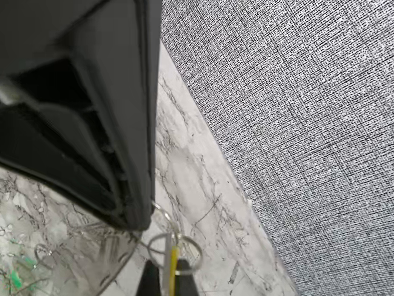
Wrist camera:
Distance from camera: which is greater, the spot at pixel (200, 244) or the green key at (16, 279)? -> the spot at pixel (200, 244)
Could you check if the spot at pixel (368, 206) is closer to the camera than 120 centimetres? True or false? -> true
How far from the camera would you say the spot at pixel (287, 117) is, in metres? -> I'd estimate 0.584 metres.
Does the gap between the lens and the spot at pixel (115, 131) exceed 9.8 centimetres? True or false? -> false
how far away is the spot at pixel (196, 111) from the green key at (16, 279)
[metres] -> It's about 0.425 metres.
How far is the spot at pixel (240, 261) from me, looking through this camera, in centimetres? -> I'd say 51.8 centimetres.
